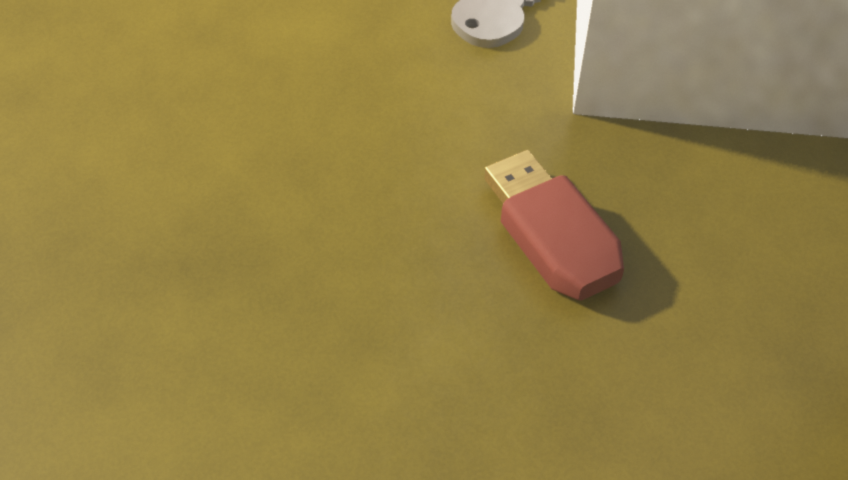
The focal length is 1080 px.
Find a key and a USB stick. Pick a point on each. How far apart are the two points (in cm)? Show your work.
Key: pixel (489, 21), depth ≈ 29.0 cm
USB stick: pixel (556, 227), depth ≈ 23.9 cm
Gap across the image ≈ 5.7 cm
Depth gap = 29.0 - 23.9 = 5.1 cm
Total distance = sqrt(gap across the image^2 + depth gap^2) = sqrt(5.7^2 + 5.1^2) = 7.6 cm
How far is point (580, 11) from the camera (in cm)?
28.2
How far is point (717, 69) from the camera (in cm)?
25.6
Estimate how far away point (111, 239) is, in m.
0.247
